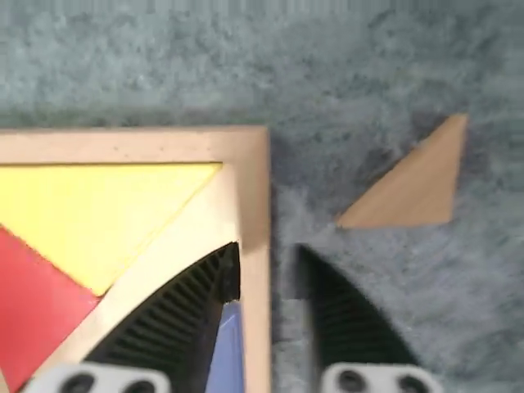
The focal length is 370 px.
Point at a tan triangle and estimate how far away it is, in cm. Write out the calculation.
Pixel: (413, 192)
Edge pixels: (396, 164), (448, 221)
Apparent span = sqrt((448 - 396)^2 + (221 - 164)^2) = 77 px
Actual span: about 2.5 cm
Depth = focal length * actual span / apparent span = 370 * 2.5 / 77 = 12.0 cm
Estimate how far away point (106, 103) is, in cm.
12.1
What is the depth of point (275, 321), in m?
0.147
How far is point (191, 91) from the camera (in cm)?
11.8
